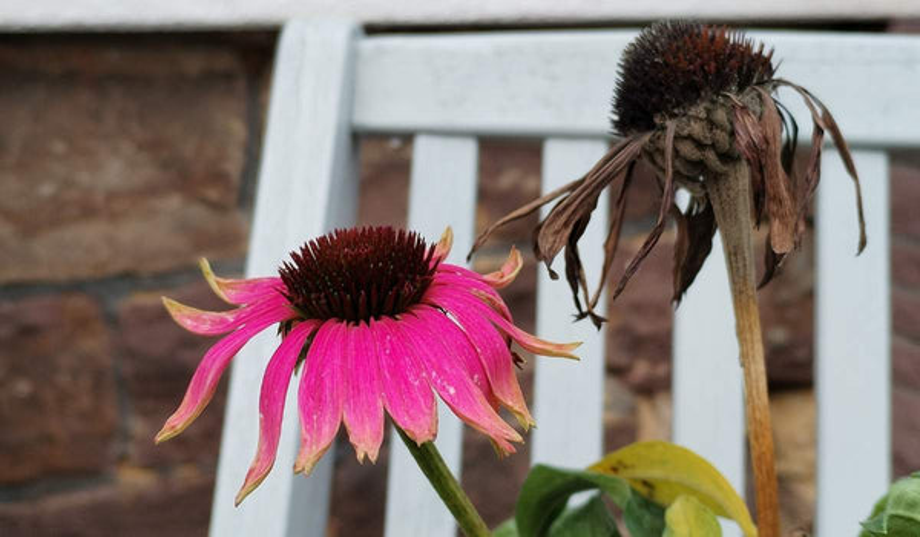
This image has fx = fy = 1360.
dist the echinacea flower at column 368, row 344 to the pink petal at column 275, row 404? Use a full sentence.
The Euclidean distance from the echinacea flower at column 368, row 344 to the pink petal at column 275, row 404 measures 0.023 m.
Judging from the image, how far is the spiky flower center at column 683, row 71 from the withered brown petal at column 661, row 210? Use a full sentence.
distance from the spiky flower center at column 683, row 71 to the withered brown petal at column 661, row 210 is roughly 0.042 m
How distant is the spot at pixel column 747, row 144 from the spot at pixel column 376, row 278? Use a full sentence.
A straight line from the spot at pixel column 376, row 278 to the spot at pixel column 747, row 144 would be 0.089 m long.
